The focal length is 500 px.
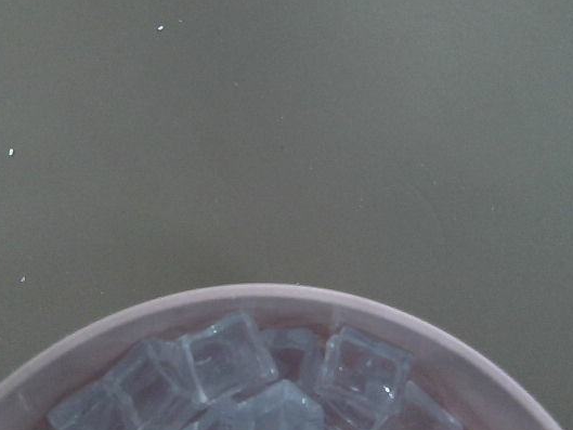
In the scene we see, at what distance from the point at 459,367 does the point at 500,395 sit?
0.013 metres

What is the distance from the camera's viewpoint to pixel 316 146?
247 mm

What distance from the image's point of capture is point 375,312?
141mm

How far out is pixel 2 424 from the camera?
13.9 cm

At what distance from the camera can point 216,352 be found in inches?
6.12

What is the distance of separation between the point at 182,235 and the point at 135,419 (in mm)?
94

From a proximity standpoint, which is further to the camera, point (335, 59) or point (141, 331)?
point (335, 59)

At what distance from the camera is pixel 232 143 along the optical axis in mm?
244

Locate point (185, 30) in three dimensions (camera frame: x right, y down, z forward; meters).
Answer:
(-0.051, -0.093, 0.254)

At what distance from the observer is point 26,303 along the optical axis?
22.1 cm

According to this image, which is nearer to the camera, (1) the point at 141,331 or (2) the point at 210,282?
(1) the point at 141,331

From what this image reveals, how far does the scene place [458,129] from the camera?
254 millimetres

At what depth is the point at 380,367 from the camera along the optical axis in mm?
158

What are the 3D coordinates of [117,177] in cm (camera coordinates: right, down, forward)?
(-8.0, -1.8, 23.6)

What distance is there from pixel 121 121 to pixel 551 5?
231mm

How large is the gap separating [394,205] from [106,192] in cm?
13.7

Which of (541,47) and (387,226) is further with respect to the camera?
(541,47)

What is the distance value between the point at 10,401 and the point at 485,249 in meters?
0.205

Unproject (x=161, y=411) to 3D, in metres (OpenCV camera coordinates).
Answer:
(-0.039, 0.062, 0.157)

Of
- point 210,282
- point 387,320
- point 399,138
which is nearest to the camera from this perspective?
point 387,320

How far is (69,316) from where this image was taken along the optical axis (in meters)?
0.222

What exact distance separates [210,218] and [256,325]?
0.092m

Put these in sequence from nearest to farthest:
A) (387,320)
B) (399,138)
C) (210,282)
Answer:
(387,320) < (210,282) < (399,138)
